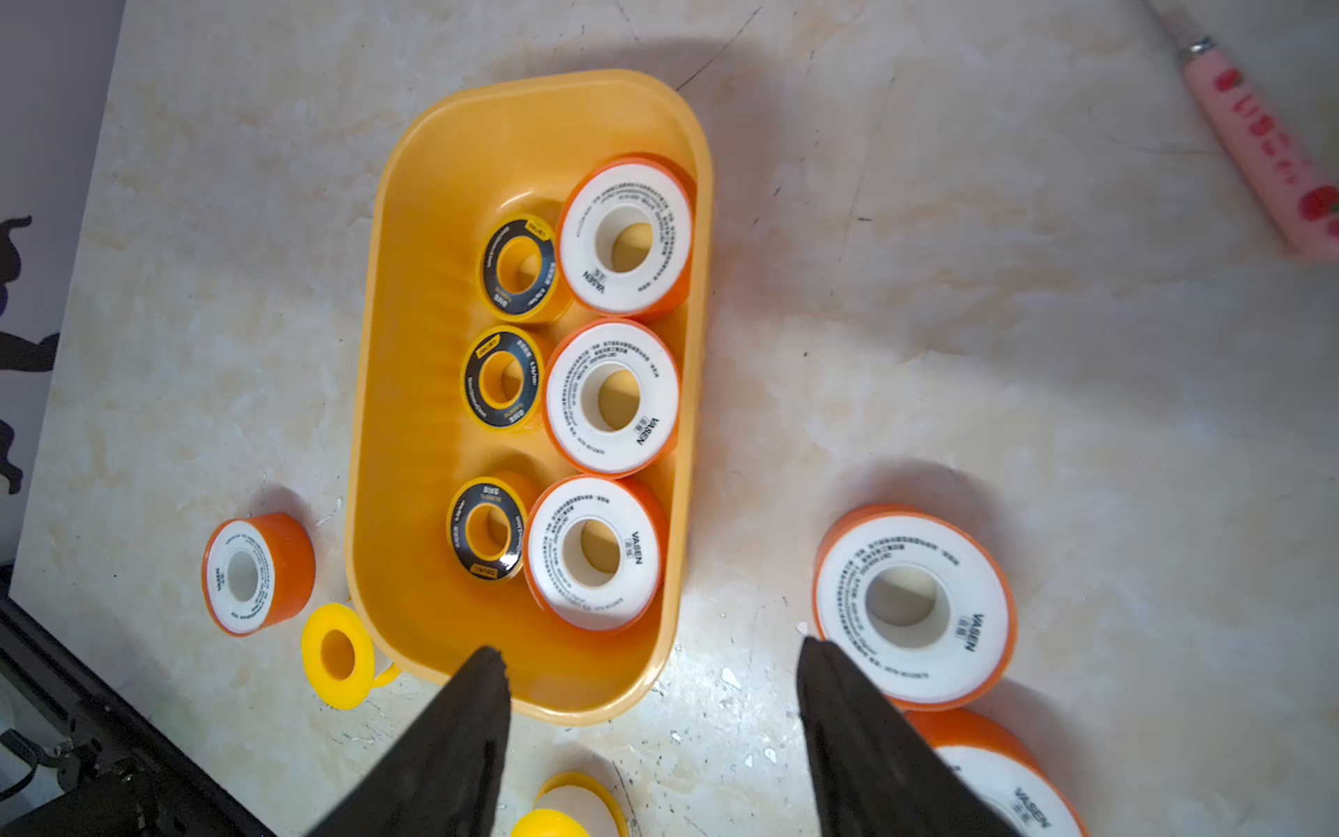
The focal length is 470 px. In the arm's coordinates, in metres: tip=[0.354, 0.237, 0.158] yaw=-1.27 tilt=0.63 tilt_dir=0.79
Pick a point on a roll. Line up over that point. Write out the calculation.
Roll: at (913, 600)
Going straight down, the gripper lands at: (750, 540)
Gap right in the image ~ 0.071 m
Gap up in the image ~ -0.020 m
Image right, in the arm's axes = (cos(yaw), sin(yaw)) = (cos(-1.27), sin(-1.27)) = (0.296, -0.955)
Image up, in the arm's axes = (-sin(yaw), cos(yaw)) = (0.955, 0.296)
Move = gap right * image right + gap up * image up = 0.071 * (0.296, -0.955) + (-0.020) * (0.955, 0.296) = (0.002, -0.074) m
New position = tip + move = (0.354, 0.237) + (0.002, -0.074) = (0.356, 0.163) m
Distance to move = sqrt(0.002**2 + (-0.074)**2) = 0.074 m
Already lined up (within 0.02 m)? 0.074 >= 0.02, so no
